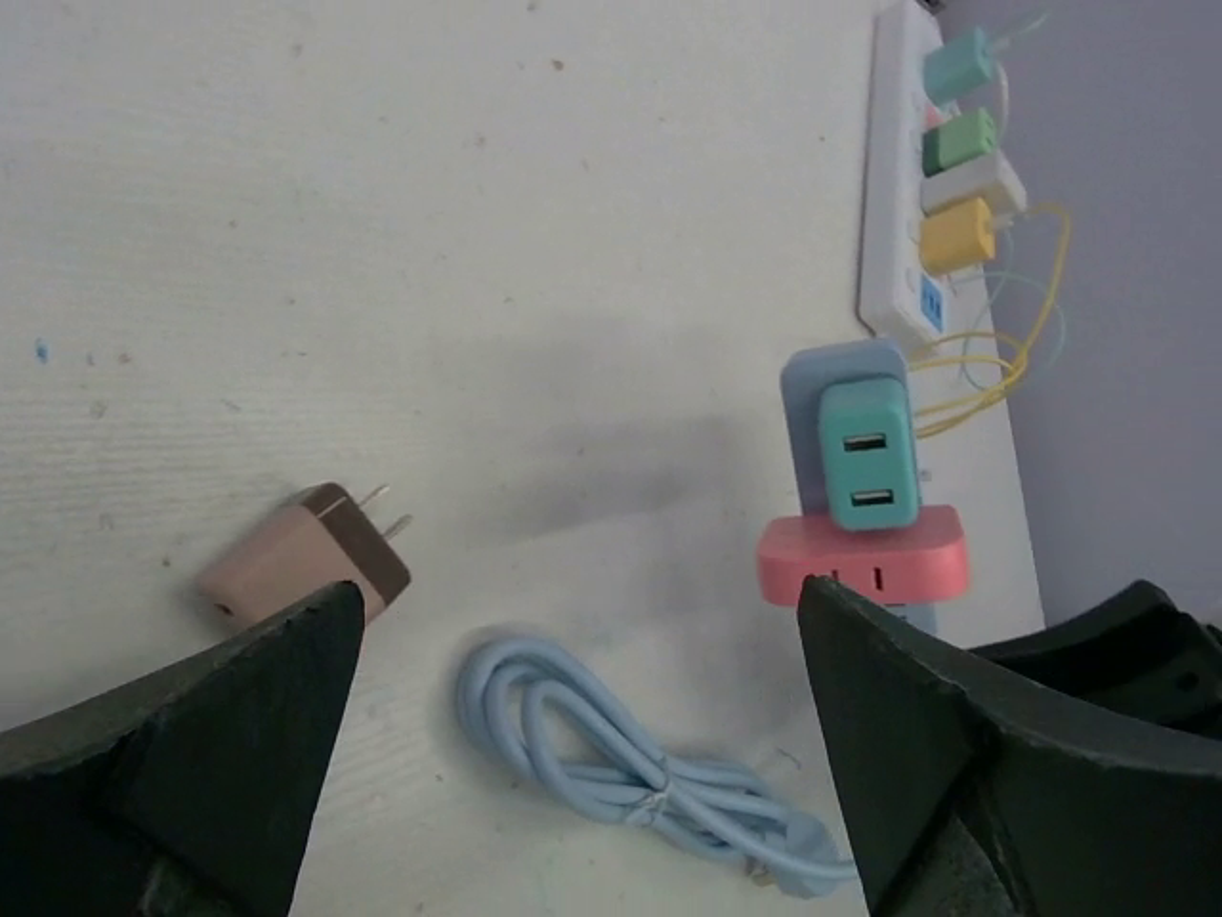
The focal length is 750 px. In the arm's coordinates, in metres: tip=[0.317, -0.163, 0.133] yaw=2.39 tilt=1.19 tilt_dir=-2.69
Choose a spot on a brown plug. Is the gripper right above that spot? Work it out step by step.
Brown plug: pixel (319, 539)
Going straight down, the gripper lands at: (332, 597)
Gap right in the image ≈ -0.014 m
Gap up in the image ≈ 0.015 m
Image right, in the arm's axes = (cos(yaw), sin(yaw)) = (cos(2.39), sin(2.39)) = (-0.731, 0.683)
Image up, in the arm's axes = (-sin(yaw), cos(yaw)) = (-0.683, -0.731)
Move = gap right × image right + gap up × image up = -0.014 × (-0.731, 0.683) + 0.015 × (-0.683, -0.731) = (0.000, -0.021) m
Target = tip + move = (0.317, -0.163) + (0.000, -0.021) = (0.317, -0.184) m
Distance to move = √(0.000² + (-0.021)²) = 0.021 m
Lined up (within 0.02 m)? 0.021 ≥ 0.02, so no
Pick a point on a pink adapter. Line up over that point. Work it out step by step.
Pink adapter: pixel (913, 564)
Going straight down, the gripper lands at: (332, 597)
Gap right in the image ≈ 0.116 m
Gap up in the image ≈ 0.010 m
Image right, in the arm's axes = (cos(yaw), sin(yaw)) = (cos(2.39), sin(2.39)) = (-0.731, 0.683)
Image up, in the arm's axes = (-sin(yaw), cos(yaw)) = (-0.683, -0.731)
Move = gap right × image right + gap up × image up = 0.116 × (-0.731, 0.683) + 0.010 × (-0.683, -0.731) = (-0.092, 0.072) m
Target = tip + move = (0.317, -0.163) + (-0.092, 0.072) = (0.225, -0.091) m
Distance to move = √((-0.092)² + 0.072²) = 0.117 m
Lined up before the move (within 0.02 m)? 0.117 ≥ 0.02, so no
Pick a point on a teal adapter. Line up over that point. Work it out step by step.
Teal adapter: pixel (867, 440)
Going straight down, the gripper lands at: (332, 597)
Gap right in the image ≈ 0.106 m
Gap up in the image ≈ 0.047 m
Image right, in the arm's axes = (cos(yaw), sin(yaw)) = (cos(2.39), sin(2.39)) = (-0.731, 0.683)
Image up, in the arm's axes = (-sin(yaw), cos(yaw)) = (-0.683, -0.731)
Move = gap right × image right + gap up × image up = 0.106 × (-0.731, 0.683) + 0.047 × (-0.683, -0.731) = (-0.110, 0.038) m
Target = tip + move = (0.317, -0.163) + (-0.110, 0.038) = (0.207, -0.125) m
Distance to move = √((-0.110)² + 0.038²) = 0.116 m
Lined up before the move (within 0.02 m)? 0.116 ≥ 0.02, so no
